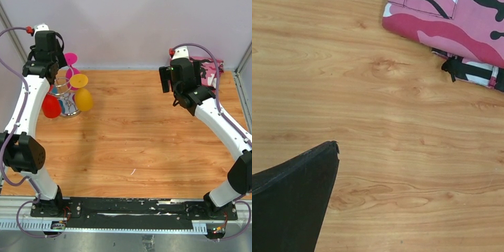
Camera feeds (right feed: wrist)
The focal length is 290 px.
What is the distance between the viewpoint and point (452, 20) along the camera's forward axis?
15.35 inches

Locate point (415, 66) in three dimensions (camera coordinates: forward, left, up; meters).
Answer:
(0.434, -0.056, 0.090)

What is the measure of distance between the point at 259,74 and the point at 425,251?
1.035 ft

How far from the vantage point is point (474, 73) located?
0.423 m

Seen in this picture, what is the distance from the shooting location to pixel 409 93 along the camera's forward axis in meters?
0.425

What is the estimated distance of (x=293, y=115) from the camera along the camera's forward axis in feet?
1.330

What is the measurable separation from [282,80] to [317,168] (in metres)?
0.308

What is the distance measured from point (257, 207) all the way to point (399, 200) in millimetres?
319

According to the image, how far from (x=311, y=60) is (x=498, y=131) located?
0.291 m

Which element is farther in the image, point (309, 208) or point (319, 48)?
point (319, 48)

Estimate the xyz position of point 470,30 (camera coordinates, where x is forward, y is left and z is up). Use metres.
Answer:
(0.388, -0.128, 0.134)

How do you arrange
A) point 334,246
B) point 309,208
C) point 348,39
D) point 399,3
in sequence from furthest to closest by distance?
point 348,39
point 399,3
point 334,246
point 309,208

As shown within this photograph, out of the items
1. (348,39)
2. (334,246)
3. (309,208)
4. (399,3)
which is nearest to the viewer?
(309,208)

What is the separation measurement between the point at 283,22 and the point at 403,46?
0.170 meters

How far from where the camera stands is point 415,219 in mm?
391

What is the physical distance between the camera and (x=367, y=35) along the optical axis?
43.7 cm

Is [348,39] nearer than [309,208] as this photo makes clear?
No

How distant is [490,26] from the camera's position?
0.384 meters

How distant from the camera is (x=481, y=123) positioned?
1.395 ft

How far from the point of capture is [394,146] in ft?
1.339

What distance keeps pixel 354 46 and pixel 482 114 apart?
8.51 inches

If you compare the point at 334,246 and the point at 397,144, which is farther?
the point at 397,144

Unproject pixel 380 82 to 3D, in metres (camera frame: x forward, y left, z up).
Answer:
(0.425, -0.006, 0.063)
